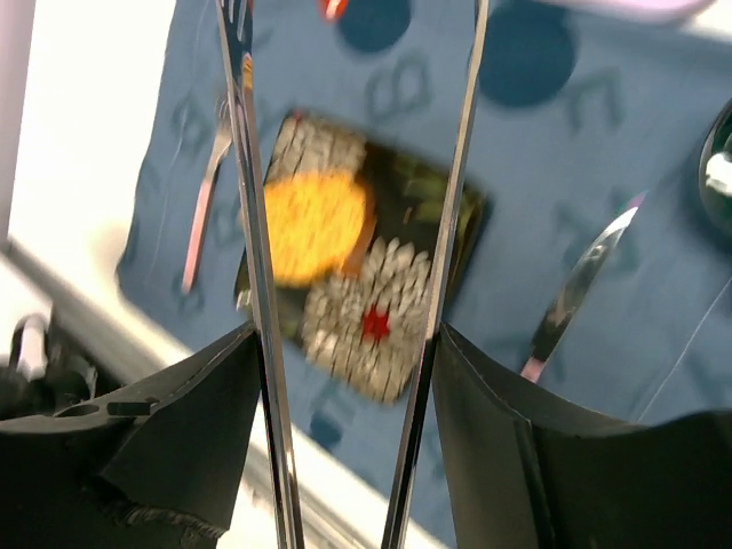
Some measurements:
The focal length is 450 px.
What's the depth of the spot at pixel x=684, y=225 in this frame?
27.1 cm
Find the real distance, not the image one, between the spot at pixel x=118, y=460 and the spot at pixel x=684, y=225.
31.6 cm
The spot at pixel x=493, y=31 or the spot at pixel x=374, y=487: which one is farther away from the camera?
the spot at pixel x=374, y=487
